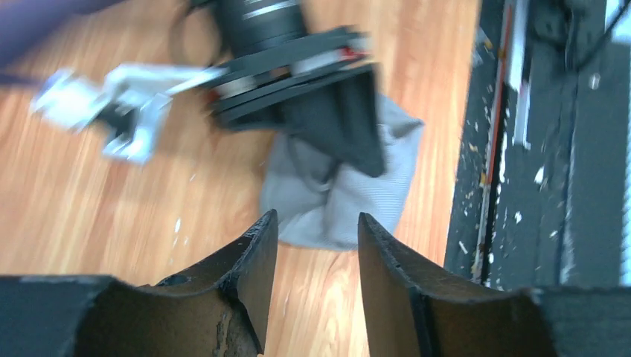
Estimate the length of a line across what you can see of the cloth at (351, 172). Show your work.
Physical size ≈ 11.1 cm
Opposite edges: (269, 157), (410, 184)
Size in pixels = √((410 − 269)² + (184 − 157)²) = 144 px
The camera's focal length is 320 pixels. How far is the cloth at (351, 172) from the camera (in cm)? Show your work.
Distance = focal length × physical size / size in pixels = 320 × 11.1 / 144 = 24.7 cm
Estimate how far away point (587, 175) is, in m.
0.280
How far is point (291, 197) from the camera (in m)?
0.253
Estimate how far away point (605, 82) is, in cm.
29.7
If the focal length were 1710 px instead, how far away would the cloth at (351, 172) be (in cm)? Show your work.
Distance = focal length × physical size / size in pixels = 1710 × 11.1 / 144 = 131.8 cm
